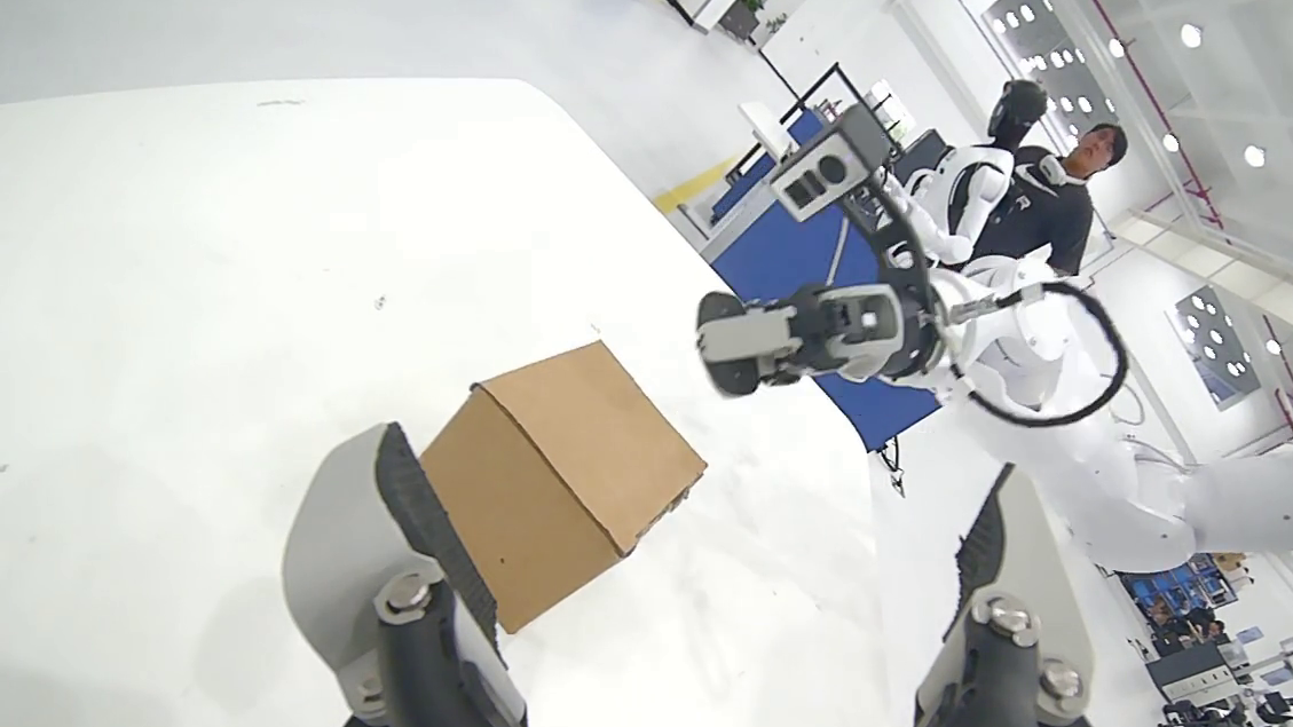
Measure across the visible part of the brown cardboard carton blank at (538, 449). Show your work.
True span ~ 7.9 cm
Edges: (491, 380), (615, 562)
Span in the image = sqrt((615 - 491)**2 + (562 - 380)**2) = 220 px
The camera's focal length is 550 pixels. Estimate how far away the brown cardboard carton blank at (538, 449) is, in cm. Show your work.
Depth = focal length * true span / span in the image = 550 * 7.9 / 220 = 19.8 cm
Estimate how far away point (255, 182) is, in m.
0.257
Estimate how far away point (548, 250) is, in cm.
42.4
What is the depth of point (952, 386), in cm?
37.8
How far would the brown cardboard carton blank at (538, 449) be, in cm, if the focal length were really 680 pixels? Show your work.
Depth = focal length * true span / span in the image = 680 * 7.9 / 220 = 24.4 cm
